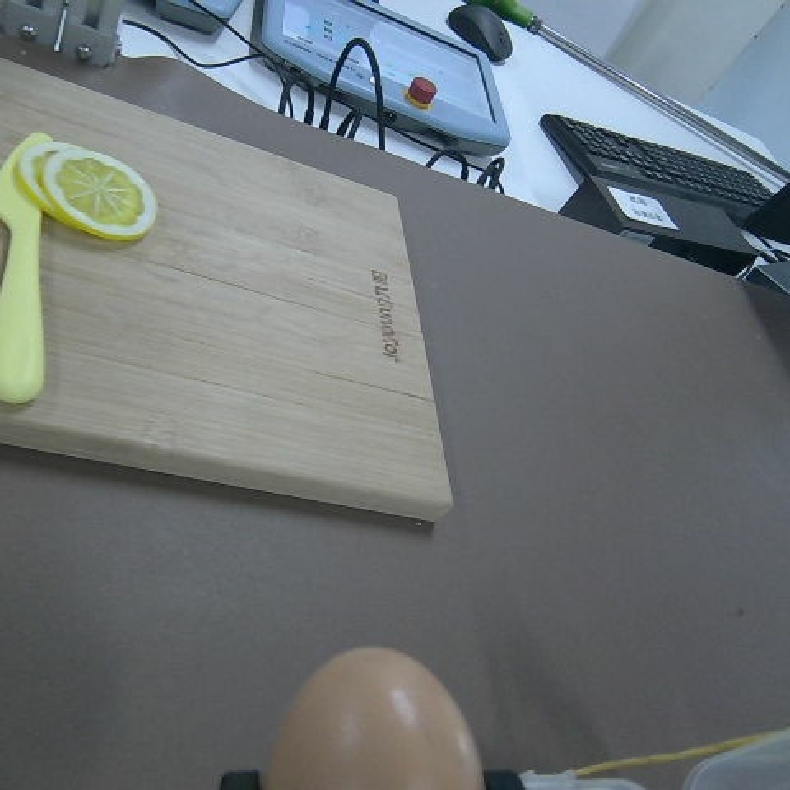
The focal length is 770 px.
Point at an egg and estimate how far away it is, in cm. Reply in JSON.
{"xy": [372, 723], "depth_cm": 15.0}
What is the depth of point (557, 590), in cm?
38.4
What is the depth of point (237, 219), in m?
0.427
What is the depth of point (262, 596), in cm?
31.3
